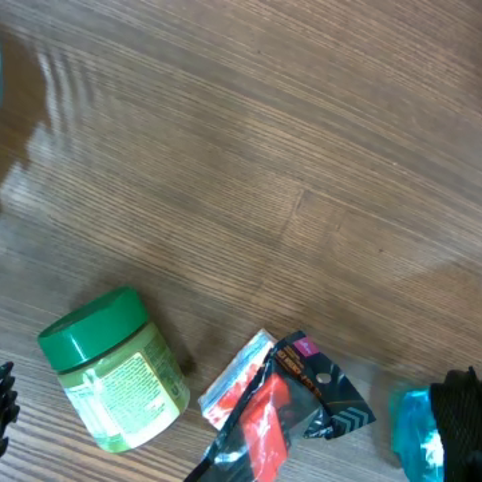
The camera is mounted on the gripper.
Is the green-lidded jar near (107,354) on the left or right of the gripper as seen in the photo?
Left.

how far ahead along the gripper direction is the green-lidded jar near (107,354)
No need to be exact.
12 cm.

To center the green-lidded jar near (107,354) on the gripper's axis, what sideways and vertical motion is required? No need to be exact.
Left 6 cm, then down 9 cm.

